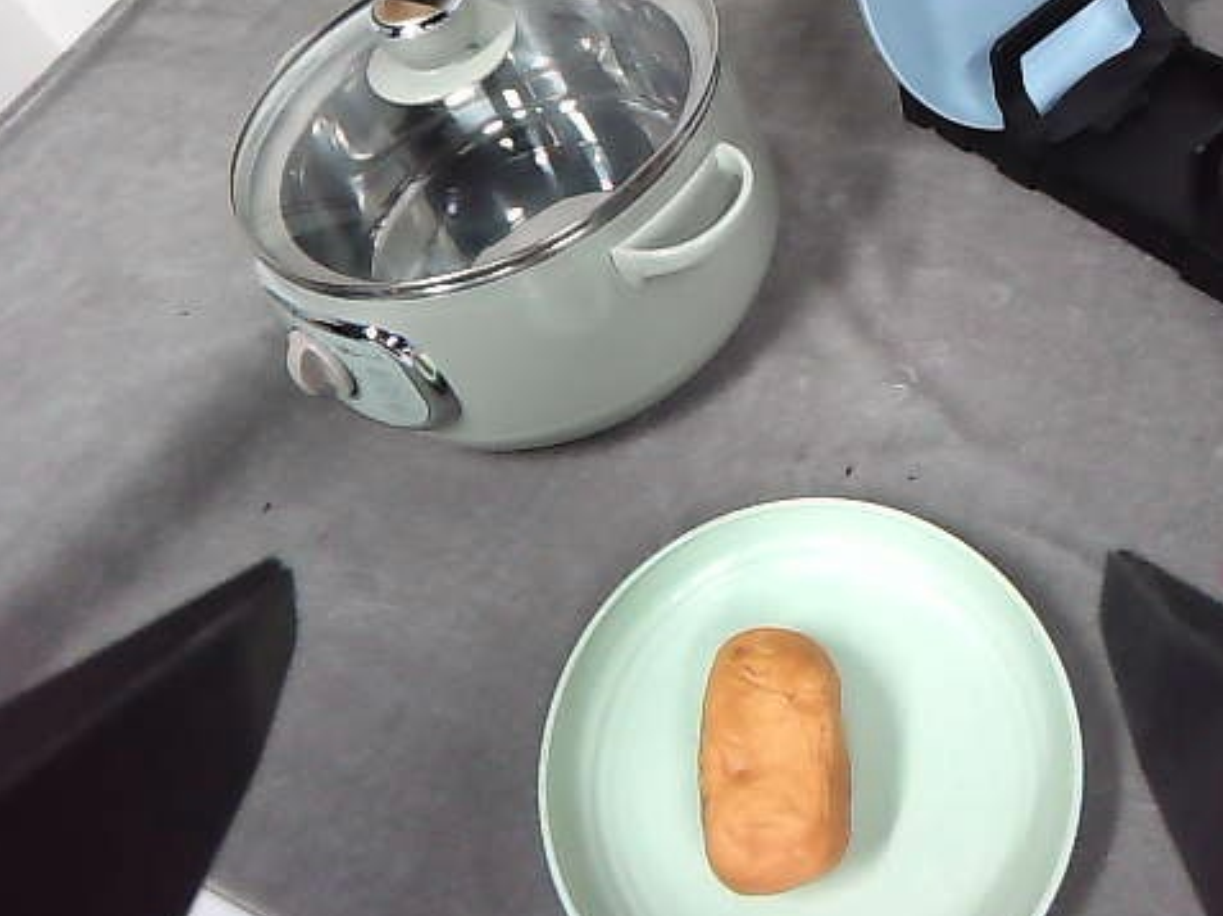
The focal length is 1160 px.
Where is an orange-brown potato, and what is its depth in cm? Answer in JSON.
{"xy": [770, 727], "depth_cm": 40.3}
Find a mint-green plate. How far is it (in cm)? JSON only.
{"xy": [960, 709], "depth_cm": 43.3}
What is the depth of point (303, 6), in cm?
91.0
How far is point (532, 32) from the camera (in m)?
0.590
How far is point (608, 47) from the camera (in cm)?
58.9
